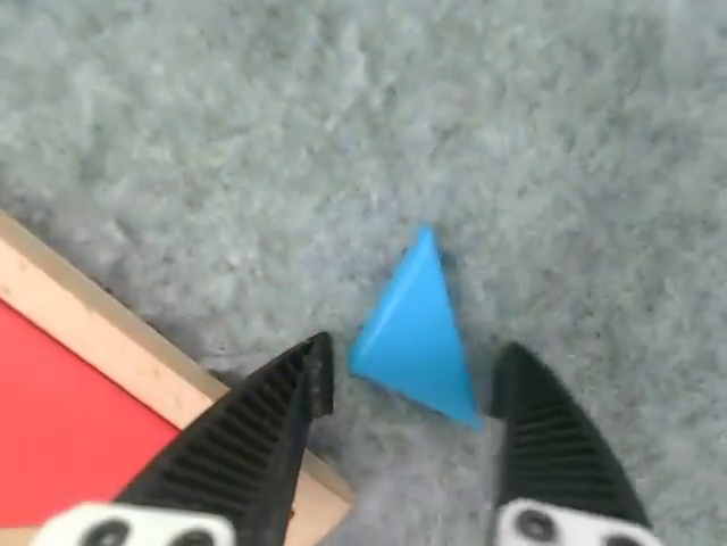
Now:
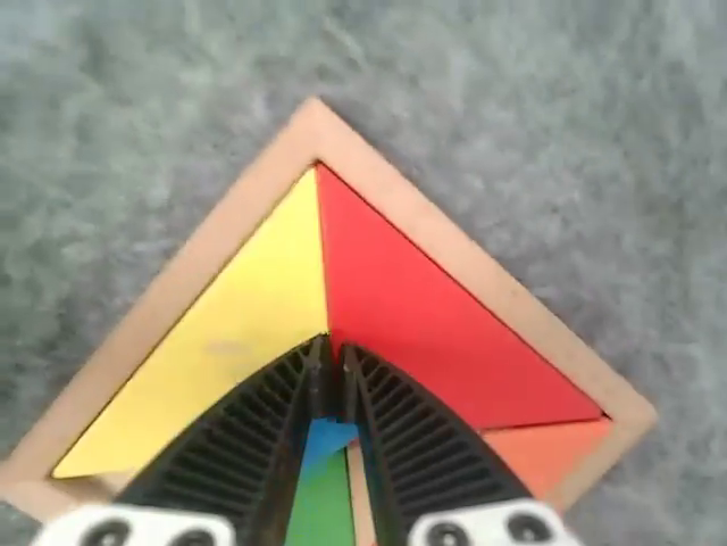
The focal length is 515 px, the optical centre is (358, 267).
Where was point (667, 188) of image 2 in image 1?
[381, 253]
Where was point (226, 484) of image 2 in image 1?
on the gripper
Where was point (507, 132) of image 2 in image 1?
[171, 179]
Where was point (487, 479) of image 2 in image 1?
on the gripper
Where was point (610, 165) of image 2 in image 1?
[309, 224]
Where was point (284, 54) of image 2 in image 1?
out of view
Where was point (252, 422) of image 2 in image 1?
on the gripper
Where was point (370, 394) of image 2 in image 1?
on the gripper
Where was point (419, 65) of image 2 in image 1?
[42, 88]
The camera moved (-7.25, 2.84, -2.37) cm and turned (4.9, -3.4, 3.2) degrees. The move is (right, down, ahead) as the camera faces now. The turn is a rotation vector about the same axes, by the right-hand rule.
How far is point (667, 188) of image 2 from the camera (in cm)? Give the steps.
Match in image 1: (381, 253)
Lens distortion: small
With the camera's turn undone = (381, 253) rotated by (-4.9, 3.4, -3.2) degrees = (412, 295)
Shift in x = 412 - 667 = -255 px
Pixels from centre = 412 - 358 = 54 px
Depth = (focal length * move right - pixels from centre * move ahead) / shift = (515 * (-7.25) - 54 * (-2.37)) / (-255) = (-3733.75 - (-127.98)) / (-255) = -3605.77 / (-255) = 14.1 cm
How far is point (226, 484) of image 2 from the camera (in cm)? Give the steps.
Match in image 1: it moves with the camera, so can't triangulate
Depth by eye ≈ 8.4 cm
